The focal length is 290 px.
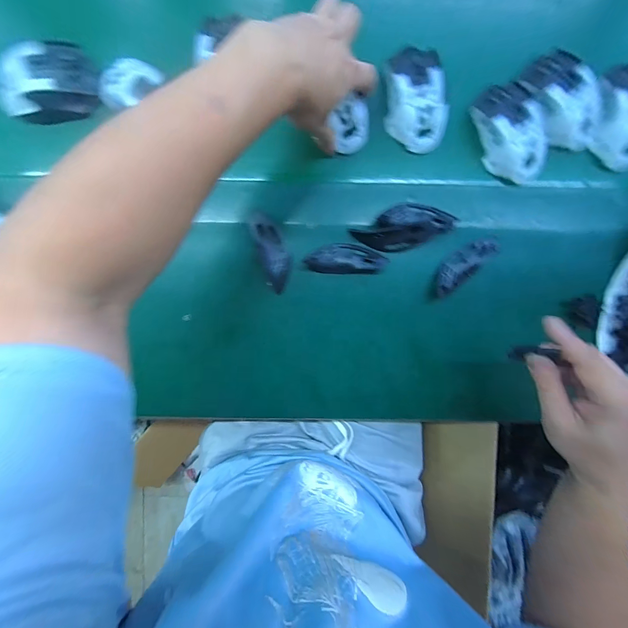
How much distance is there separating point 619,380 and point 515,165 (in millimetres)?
255

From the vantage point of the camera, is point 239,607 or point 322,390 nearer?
point 239,607

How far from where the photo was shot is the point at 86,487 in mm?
146

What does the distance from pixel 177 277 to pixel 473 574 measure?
587 millimetres

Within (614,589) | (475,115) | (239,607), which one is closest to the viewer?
(239,607)

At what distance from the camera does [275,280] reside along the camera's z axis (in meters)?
0.361

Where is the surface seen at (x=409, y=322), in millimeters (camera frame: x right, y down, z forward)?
(121, 11, 374)

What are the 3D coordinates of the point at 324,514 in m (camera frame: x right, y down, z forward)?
(0.013, 0.237, 0.348)

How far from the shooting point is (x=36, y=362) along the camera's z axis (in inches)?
5.59

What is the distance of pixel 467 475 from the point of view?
0.448 meters

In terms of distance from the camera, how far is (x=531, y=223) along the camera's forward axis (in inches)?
14.42

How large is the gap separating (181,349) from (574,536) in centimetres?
46.4

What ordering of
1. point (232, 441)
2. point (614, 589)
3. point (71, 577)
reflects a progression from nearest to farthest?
point (71, 577) < point (614, 589) < point (232, 441)

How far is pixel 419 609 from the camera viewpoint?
11.30 inches

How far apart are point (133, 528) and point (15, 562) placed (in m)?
1.220

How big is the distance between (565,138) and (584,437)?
0.342 m

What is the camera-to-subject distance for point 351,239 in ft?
1.200

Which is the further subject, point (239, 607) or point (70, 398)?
point (239, 607)

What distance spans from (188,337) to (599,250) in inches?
20.59

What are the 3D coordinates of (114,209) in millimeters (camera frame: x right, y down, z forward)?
(-115, -60, 170)

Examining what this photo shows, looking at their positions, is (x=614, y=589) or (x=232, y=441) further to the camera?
(x=232, y=441)

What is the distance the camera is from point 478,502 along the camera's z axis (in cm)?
43.4

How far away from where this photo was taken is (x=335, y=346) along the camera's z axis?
38.1 centimetres
